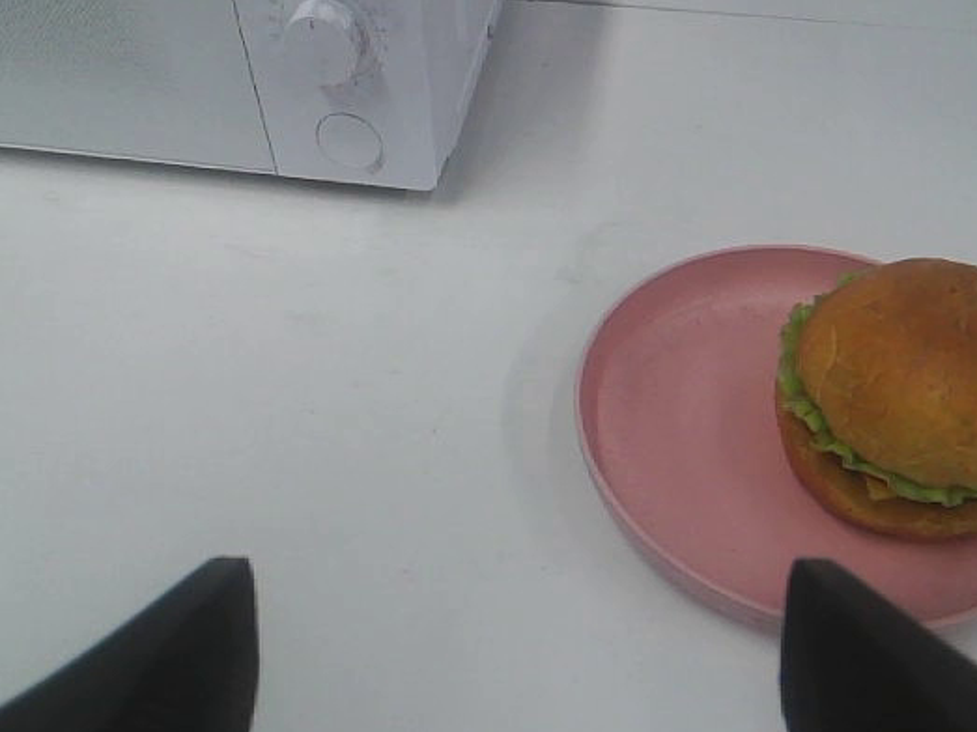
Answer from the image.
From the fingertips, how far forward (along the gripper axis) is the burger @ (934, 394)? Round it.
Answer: 21cm
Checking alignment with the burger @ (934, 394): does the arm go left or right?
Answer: right
